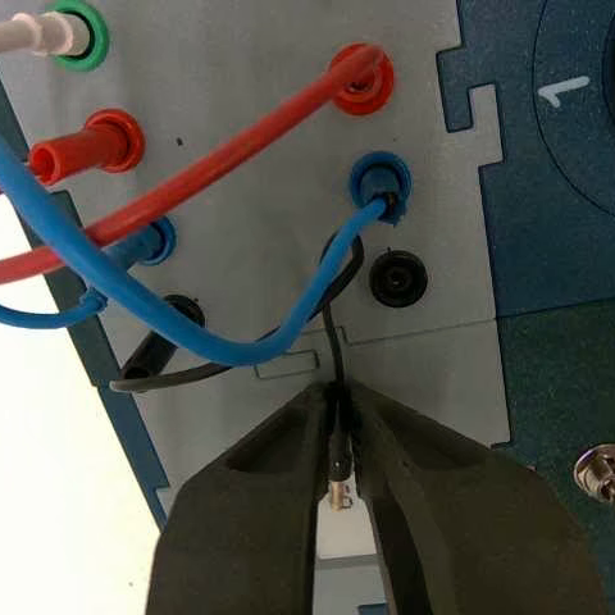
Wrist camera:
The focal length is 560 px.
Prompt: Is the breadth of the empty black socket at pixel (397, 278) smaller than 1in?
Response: yes

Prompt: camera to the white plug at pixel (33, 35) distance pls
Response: about 0.098m

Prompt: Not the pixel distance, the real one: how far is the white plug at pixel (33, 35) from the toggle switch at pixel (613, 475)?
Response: about 0.163m

